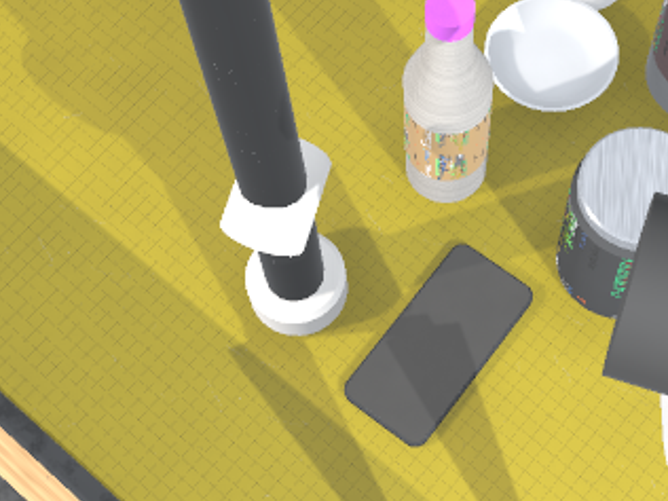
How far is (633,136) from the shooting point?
0.933m

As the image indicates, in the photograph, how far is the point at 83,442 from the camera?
1026mm

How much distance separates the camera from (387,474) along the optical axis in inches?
39.58

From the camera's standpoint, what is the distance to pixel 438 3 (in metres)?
0.874

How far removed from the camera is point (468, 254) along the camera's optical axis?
105.2 cm

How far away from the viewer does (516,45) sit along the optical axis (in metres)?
1.116

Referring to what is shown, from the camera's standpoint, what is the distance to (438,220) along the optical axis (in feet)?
3.515

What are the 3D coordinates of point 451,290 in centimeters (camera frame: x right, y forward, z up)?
(8.4, 104.2, -2.9)

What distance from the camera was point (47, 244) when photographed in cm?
108.3

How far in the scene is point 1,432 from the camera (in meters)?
0.882
